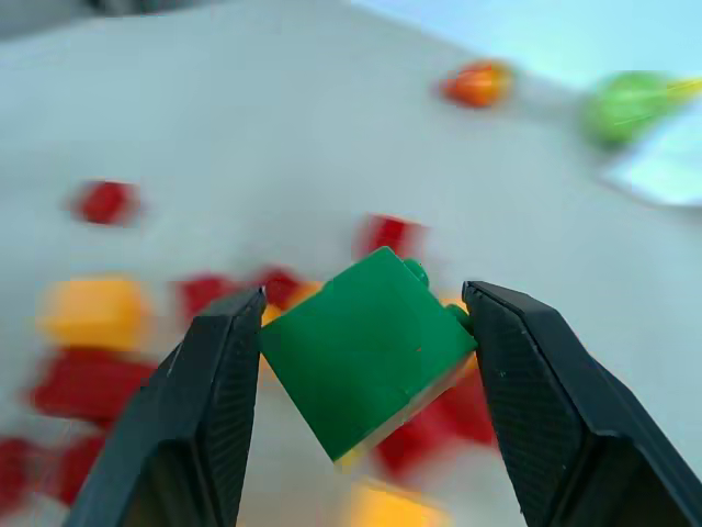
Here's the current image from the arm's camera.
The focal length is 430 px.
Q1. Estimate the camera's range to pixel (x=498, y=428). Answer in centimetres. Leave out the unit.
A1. 8.2

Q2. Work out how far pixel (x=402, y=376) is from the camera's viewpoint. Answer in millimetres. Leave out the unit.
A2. 91

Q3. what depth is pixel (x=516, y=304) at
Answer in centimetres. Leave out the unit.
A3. 8.1

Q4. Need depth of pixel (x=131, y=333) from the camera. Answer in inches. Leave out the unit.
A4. 8.2

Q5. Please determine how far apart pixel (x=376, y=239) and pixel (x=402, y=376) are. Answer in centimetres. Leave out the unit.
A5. 18.4

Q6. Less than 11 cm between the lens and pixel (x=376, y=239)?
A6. No.

